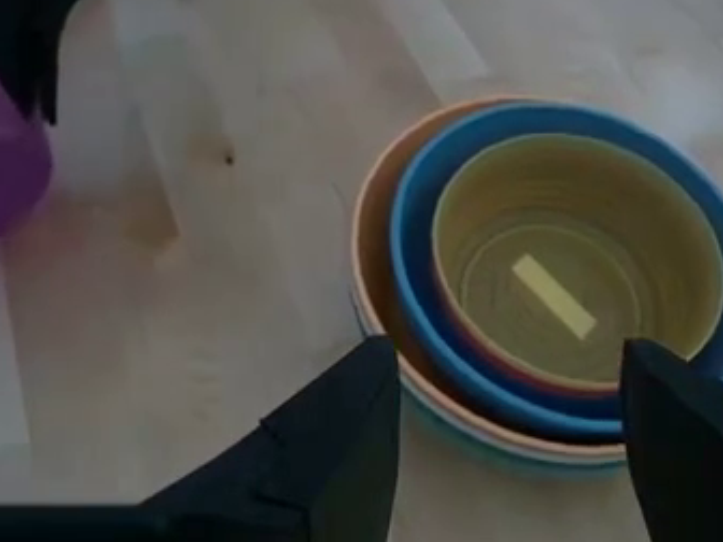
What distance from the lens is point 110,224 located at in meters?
0.385

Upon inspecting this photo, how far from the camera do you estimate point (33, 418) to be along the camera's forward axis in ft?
1.075

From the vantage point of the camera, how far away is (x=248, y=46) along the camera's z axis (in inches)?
18.16

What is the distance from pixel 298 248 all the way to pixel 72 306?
4.47 inches

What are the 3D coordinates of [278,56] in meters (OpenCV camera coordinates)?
(-0.053, -0.140, 0.456)

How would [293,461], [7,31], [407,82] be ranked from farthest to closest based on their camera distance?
1. [407,82]
2. [7,31]
3. [293,461]

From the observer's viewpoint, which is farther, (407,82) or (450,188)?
(407,82)

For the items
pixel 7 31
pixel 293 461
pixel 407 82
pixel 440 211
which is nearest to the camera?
pixel 293 461

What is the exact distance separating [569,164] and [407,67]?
177 mm

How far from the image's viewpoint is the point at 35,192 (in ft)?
1.279

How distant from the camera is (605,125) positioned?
307mm

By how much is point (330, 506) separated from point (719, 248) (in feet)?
0.835

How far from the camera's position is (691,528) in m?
0.075

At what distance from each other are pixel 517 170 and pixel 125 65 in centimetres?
27.1

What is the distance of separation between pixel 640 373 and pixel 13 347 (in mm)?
326

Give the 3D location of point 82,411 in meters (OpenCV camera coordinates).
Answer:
(-0.124, 0.063, 0.329)

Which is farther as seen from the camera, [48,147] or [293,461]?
[48,147]

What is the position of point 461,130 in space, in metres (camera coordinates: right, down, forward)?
(0.044, -0.062, 0.302)

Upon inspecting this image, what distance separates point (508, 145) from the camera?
0.996 feet

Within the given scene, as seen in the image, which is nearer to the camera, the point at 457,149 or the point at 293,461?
the point at 293,461

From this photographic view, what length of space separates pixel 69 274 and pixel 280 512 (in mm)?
340

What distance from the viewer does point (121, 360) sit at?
343 millimetres

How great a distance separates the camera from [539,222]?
32.5 cm
